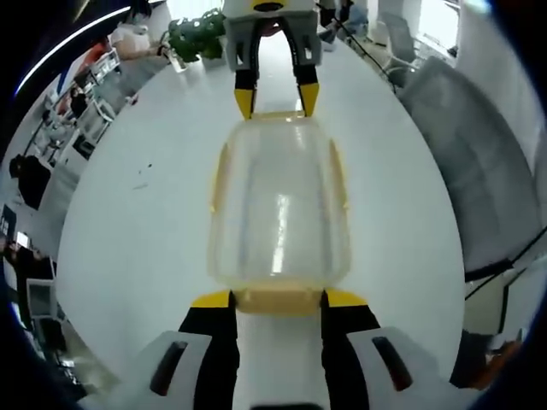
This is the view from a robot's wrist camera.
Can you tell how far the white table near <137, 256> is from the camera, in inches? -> 9.2 inches
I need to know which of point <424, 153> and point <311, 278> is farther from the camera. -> Point <424, 153>
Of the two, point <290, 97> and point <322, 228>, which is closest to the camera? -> Point <322, 228>
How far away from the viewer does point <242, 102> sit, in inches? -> 6.8 inches
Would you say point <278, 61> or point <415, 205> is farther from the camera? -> Point <278, 61>
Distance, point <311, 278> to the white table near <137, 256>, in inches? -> 11.2 inches
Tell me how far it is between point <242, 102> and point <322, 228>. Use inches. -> 6.6 inches
